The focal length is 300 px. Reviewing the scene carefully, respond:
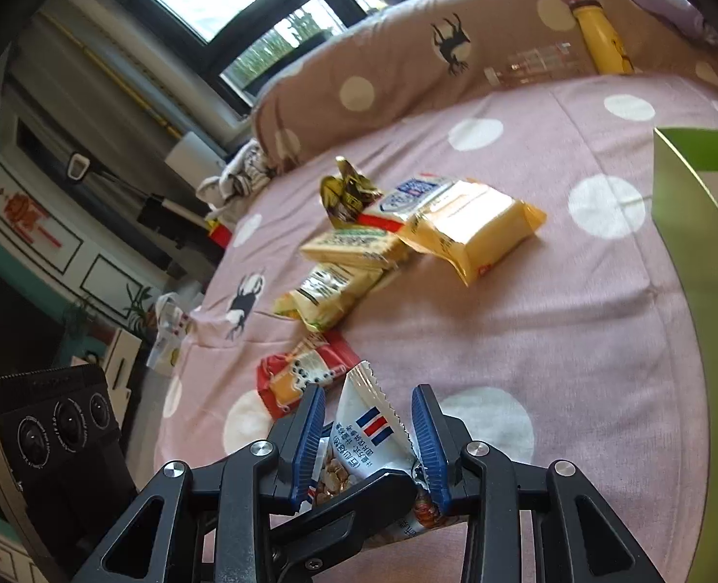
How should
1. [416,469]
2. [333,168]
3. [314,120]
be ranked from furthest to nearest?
[314,120] > [333,168] > [416,469]

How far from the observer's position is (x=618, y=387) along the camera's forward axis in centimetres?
10.5

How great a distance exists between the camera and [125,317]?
176.7 centimetres

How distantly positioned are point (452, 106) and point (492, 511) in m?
0.491

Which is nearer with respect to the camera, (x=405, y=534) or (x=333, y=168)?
(x=405, y=534)

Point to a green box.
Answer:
(700, 216)

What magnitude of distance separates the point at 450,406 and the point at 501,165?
0.228 metres

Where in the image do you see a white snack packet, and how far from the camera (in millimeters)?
[369, 427], 94 millimeters

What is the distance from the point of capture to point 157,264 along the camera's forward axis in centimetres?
206.7

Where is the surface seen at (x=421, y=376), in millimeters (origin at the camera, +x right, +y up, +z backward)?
(40, -54, -184)

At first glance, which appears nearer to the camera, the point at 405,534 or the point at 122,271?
the point at 405,534

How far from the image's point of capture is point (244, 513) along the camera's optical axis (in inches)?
2.01

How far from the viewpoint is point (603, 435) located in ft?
0.320

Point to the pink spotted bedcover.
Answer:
(539,332)

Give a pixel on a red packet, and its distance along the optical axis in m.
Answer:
(303, 371), 0.220 m

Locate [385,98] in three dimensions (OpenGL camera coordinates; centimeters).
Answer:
(4.7, 35.7, -47.1)

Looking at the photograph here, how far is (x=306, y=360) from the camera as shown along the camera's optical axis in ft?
0.732

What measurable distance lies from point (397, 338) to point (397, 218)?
0.341 ft

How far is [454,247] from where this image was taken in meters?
0.182

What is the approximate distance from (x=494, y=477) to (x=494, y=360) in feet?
0.358

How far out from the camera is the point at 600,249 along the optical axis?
0.152m
